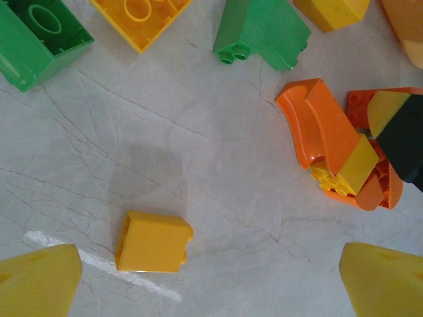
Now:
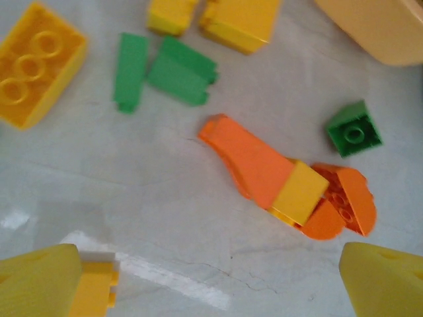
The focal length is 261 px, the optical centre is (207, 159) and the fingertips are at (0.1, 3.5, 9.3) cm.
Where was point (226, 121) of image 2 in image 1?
[321, 86]
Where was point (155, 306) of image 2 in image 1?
[213, 267]
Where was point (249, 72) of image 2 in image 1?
[322, 49]
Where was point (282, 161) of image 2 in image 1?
[353, 132]
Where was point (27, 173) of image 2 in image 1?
[115, 107]
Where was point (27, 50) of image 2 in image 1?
out of view
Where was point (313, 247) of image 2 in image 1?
[341, 221]
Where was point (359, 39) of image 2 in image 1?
[405, 41]
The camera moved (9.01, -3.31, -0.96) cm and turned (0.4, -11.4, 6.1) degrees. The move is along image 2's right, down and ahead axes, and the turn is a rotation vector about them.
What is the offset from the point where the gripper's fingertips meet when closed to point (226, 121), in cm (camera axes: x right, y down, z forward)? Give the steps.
In image 1: (321, 86)
Lens distortion: small
With the camera's turn undone = (321, 86) rotated by (-0.4, 11.4, -6.1) degrees = (379, 64)
Disparity in x = 379 − 226 = 153 px
Pixels from centre = 379 − 207 = 172 px
Depth = (focal length × move right − pixels from centre × move ahead) ÷ disparity = (261 × 9.01 − 172 × (-0.96)) ÷ 153 = (2351.61 − (-165.12)) ÷ 153 = 2516.73 ÷ 153 = 16.4 cm
Right of the camera = (x − centre x) × depth ÷ focal length = (226 − 207) × 16.4 ÷ 261 = 1.2 cm
Down from the camera = (y − centre y) × depth ÷ focal length = (121 − 159) × 16.4 ÷ 261 = -2.4 cm
From the fingertips = (right, down, depth) − fingertips = (1.2, -2.4, 16.4) − (0.1, 3.5, 9.3) = (1.1, -5.9, 7.1) cm
Would closing now pinch that exact spot? no
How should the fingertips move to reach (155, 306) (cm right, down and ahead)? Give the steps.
In image 1: (213, 267)
Lens distortion: small
With the camera's turn undone = (213, 267) rotated by (-0.4, 11.4, -6.1) degrees = (278, 268)
Disparity in x = 278 − 155 = 123 px
Pixels from centre = 278 − 207 = 71 px
Depth = (focal length × move right − pixels from centre × move ahead) ÷ disparity = (261 × 9.01 − 71 × (-0.96)) ÷ 123 = (2351.61 − (-68.16)) ÷ 123 = 2419.77 ÷ 123 = 19.7 cm
Right of the camera ≈ -4.0 cm
Down from the camera ≈ 11.3 cm
From the fingertips = (right, down, depth) − fingertips = (-4.0, 11.3, 19.7) − (0.1, 3.5, 9.3) = (-4.1, 7.8, 10.4) cm
Would closing now pinch that exact spot? no
